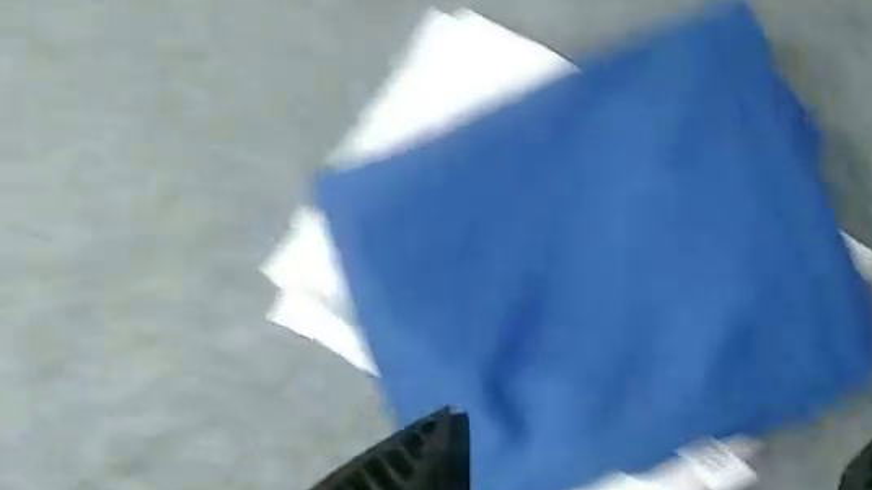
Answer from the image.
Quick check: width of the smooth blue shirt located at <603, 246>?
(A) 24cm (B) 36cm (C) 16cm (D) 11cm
(C)

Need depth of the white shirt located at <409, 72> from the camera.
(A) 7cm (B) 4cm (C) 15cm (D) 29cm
(D)

